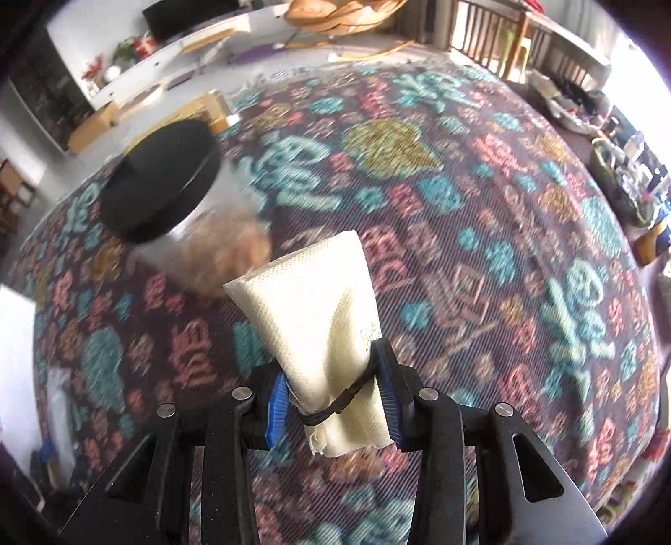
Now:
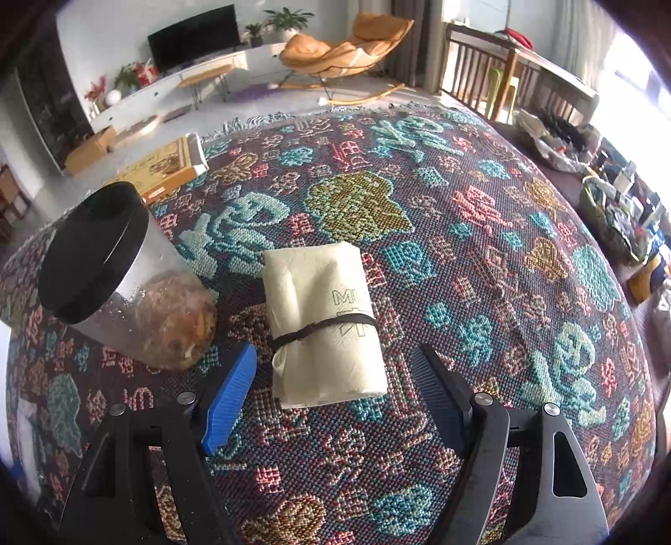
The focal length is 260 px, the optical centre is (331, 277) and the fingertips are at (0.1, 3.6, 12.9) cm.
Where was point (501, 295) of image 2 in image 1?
[520, 227]
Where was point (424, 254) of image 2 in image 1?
[452, 188]
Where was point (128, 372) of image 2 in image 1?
[176, 309]
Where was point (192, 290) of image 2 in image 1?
[246, 220]
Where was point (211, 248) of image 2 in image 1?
[258, 185]
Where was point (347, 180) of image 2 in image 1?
[377, 125]
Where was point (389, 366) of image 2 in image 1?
[430, 279]
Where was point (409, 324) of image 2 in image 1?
[445, 244]
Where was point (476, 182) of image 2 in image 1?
[492, 132]
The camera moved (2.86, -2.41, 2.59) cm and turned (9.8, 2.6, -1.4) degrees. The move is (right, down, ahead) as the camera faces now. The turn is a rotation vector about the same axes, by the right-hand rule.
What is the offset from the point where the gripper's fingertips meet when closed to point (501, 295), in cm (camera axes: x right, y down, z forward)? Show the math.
Match in image 1: (520, 227)
Lens distortion: too large to triangulate
Estimated depth ≈ 18.7 cm
Right of the camera ≈ 14.5 cm
Down from the camera ≈ 1.5 cm
From the fingertips = (right, down, depth) - fingertips = (14.5, 1.5, 18.7) - (0.1, 3.6, 12.9) = (14.4, -2.1, 5.8) cm
Between the fingers? no
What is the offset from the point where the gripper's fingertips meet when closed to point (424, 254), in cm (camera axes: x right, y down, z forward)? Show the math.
Match in image 1: (452, 188)
Lens distortion: too large to triangulate
Estimated depth ≈ 21.2 cm
Right of the camera ≈ 7.9 cm
Down from the camera ≈ -2.0 cm
From the fingertips = (right, down, depth) - fingertips = (7.9, -2.0, 21.2) - (0.1, 3.6, 12.9) = (7.8, -5.6, 8.3) cm
Between the fingers? no
